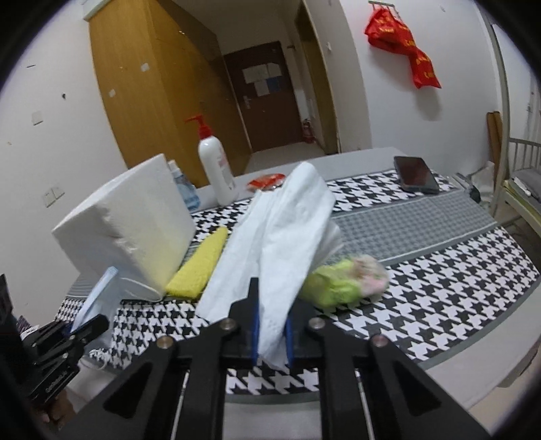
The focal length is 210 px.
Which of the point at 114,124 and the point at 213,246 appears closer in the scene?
the point at 213,246

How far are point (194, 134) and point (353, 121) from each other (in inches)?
50.41

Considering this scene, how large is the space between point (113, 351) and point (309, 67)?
299.3cm

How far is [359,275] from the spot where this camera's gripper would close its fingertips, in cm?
9.0

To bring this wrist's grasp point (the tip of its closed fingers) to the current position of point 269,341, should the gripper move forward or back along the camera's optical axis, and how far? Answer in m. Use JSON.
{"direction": "back", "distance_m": 0.042}

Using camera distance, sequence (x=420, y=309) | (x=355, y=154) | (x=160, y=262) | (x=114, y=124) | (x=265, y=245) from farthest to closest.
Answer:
(x=114, y=124)
(x=355, y=154)
(x=160, y=262)
(x=420, y=309)
(x=265, y=245)

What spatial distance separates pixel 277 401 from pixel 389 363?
0.410 ft

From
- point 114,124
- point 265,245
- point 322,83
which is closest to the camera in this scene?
point 265,245

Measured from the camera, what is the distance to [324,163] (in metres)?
0.485

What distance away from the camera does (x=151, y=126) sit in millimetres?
1197

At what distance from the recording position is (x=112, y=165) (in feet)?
3.945

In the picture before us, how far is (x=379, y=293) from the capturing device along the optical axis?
0.599ft

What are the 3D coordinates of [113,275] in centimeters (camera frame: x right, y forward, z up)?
(-18.4, 18.7, -5.3)

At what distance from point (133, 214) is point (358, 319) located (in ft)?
0.911

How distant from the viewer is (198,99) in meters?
1.616

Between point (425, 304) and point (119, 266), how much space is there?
1.165ft

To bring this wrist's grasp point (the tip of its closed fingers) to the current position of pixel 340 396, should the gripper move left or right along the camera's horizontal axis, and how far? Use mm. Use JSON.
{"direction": "right", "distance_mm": 19}

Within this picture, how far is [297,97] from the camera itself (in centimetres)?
314.1

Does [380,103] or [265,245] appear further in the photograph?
[380,103]

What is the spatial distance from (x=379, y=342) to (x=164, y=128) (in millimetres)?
1605

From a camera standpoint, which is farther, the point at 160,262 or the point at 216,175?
the point at 216,175

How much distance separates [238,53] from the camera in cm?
263.6

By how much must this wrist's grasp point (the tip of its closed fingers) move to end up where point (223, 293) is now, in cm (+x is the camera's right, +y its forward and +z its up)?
(-3.5, 1.2, -0.9)

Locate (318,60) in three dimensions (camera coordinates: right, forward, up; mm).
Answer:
(590, 1880, 2120)

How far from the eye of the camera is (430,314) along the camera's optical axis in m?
0.142

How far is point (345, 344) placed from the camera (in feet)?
0.215

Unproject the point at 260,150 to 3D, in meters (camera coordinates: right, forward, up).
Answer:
(-0.206, 3.780, 1.538)
